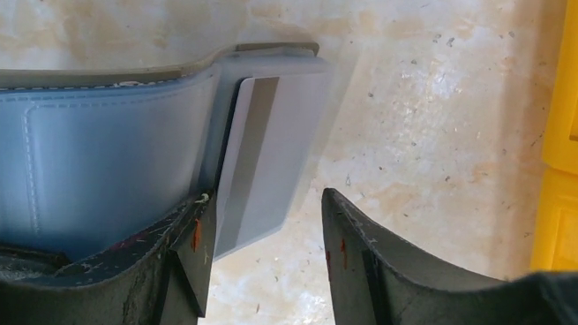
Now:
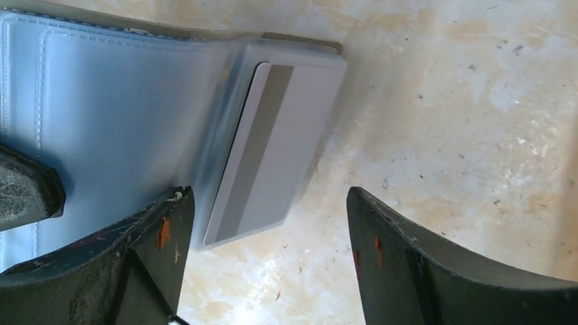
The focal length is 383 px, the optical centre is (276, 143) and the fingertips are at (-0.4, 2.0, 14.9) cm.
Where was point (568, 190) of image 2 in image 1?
[502, 157]
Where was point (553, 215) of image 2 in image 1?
[493, 181]
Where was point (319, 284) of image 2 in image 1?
[297, 288]
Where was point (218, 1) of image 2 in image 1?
[145, 21]
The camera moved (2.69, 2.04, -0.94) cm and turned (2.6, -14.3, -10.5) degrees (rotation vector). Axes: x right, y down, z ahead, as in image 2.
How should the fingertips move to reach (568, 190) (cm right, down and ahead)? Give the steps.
Same point in image 1: (502, 157)
Lens distortion: small
Without the rotation = (502, 157) rotated by (-2.6, 14.3, 10.5) degrees = (648, 239)
Shift in x = 648 − 568 = 80 px
Pixels from centre = 648 − 276 = 372 px
Depth = (focal length × move right − pixels from centre × move ahead) / shift = (383 × 2.69 − 372 × (-0.94)) / 80 = (1030.27 − (-349.68)) / 80 = 1379.95 / 80 = 17.2 cm
Right of the camera ≈ 13.3 cm
Down from the camera ≈ 2.1 cm
From the fingertips = (right, down, depth) − fingertips = (13.3, 2.1, 17.2) − (-0.4, 2.0, 14.9) = (13.7, 0.1, 2.3) cm
Between the fingers? no
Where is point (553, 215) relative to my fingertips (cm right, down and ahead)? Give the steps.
Same point in image 1: (493, 181)
Lens distortion: small
Without the rotation = (493, 181) rotated by (-2.6, 14.3, 10.5) degrees = (630, 266)
Shift in x = 630 − 553 = 77 px
Pixels from centre = 630 − 276 = 354 px
Depth = (focal length × move right − pixels from centre × move ahead) / shift = (383 × 2.69 − 354 × (-0.94)) / 77 = (1030.27 − (-332.76)) / 77 = 1363.03 / 77 = 17.7 cm
Right of the camera ≈ 13.0 cm
Down from the camera ≈ 3.4 cm
From the fingertips = (right, down, depth) − fingertips = (13.0, 3.4, 17.7) − (-0.4, 2.0, 14.9) = (13.4, 1.4, 2.8) cm
Between the fingers? no
